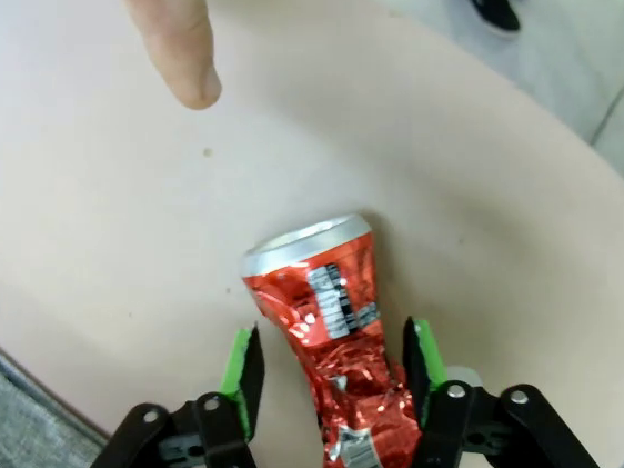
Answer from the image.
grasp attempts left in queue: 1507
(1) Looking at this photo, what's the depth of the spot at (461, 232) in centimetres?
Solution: about 16.4 cm
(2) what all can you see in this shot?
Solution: A crumpled red drink can on a pale surface, black gripper jaws with green edges, a fingertip and part of a dark shoe.
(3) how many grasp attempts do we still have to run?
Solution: There are 1507 grasp attempts left.
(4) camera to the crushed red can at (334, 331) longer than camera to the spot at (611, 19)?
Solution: no
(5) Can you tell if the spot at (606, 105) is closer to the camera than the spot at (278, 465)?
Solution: no
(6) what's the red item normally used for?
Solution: holding a drink
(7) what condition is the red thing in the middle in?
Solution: It's crushed and crumpled.
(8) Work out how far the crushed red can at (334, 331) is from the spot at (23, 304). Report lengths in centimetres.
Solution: about 18.6 cm
